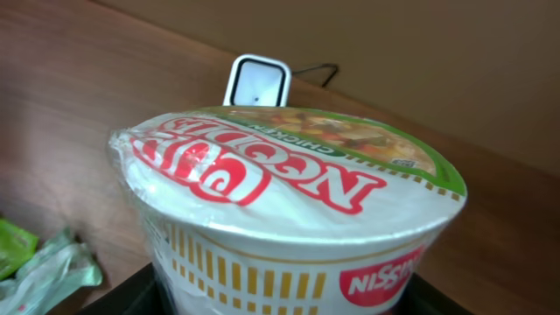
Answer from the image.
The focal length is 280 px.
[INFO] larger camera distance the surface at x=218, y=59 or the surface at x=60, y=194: The surface at x=218, y=59
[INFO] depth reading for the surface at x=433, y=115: 52.4 centimetres
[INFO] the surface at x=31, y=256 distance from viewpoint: 30.3 centimetres
